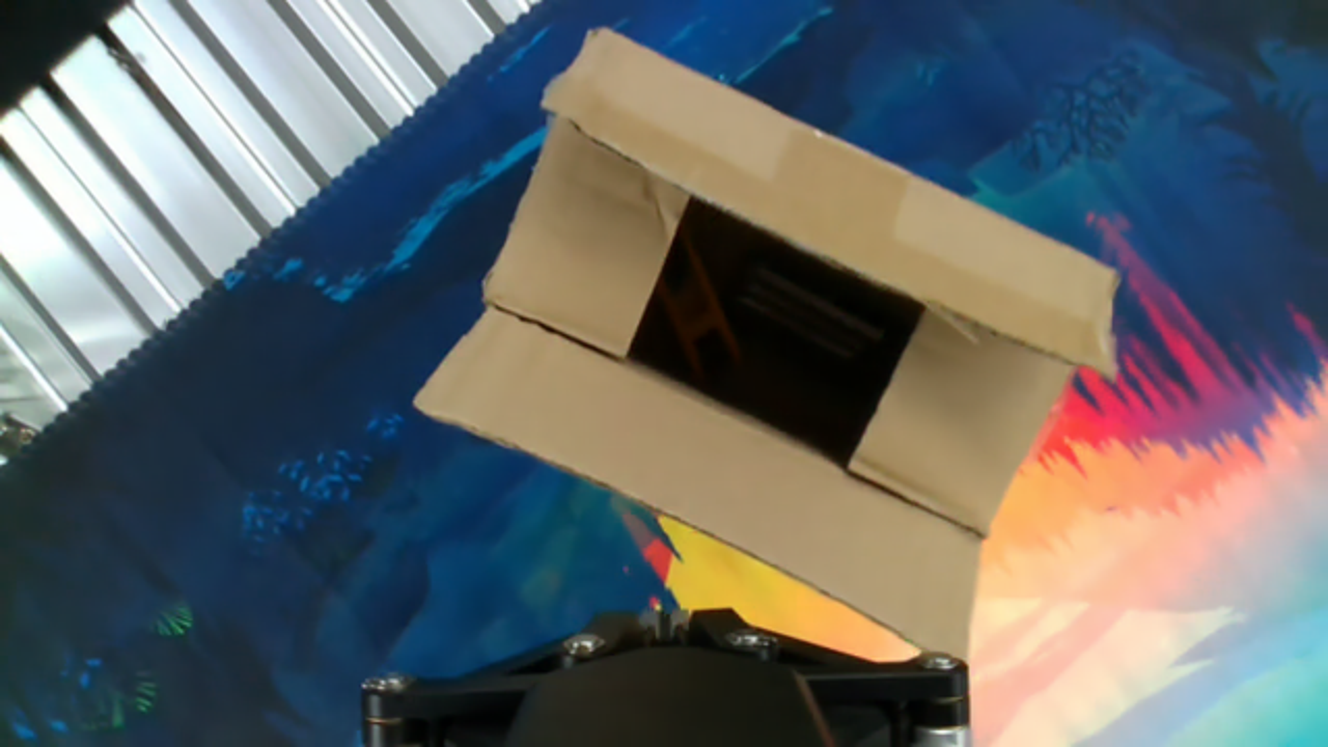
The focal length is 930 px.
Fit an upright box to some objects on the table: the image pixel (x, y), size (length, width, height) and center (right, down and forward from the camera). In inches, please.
- open cardboard box: [721, 312]; [8.0, 5.6, 7.1]; [1.6, -0.6, 15.4] in

